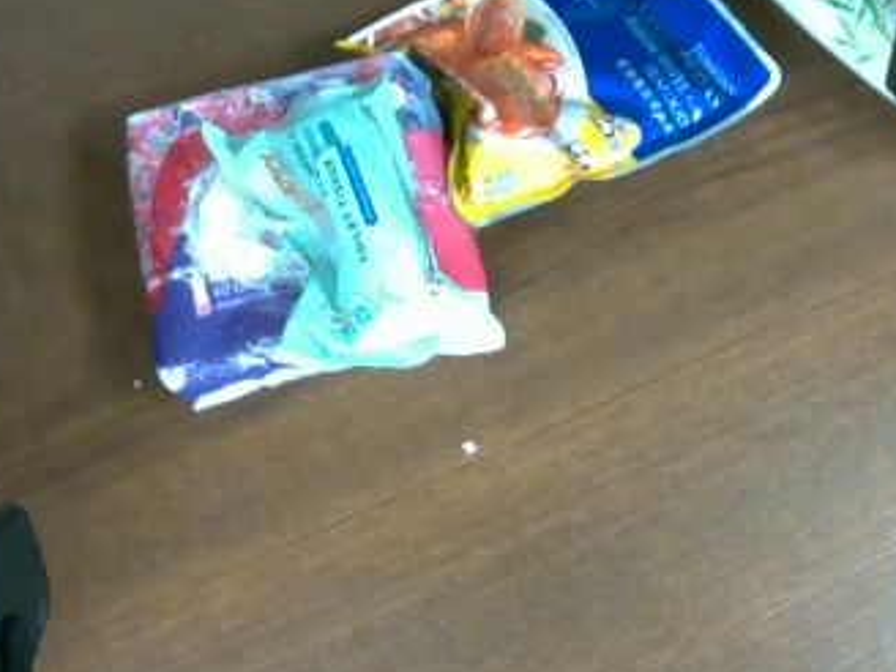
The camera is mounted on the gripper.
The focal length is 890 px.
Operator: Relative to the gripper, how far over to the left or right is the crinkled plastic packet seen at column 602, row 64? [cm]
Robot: Maybe 5.2cm to the right.
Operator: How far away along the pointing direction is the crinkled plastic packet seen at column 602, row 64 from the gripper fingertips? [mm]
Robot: About 321mm.
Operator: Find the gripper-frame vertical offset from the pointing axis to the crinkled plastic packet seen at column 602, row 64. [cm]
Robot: Move 3.2cm down.
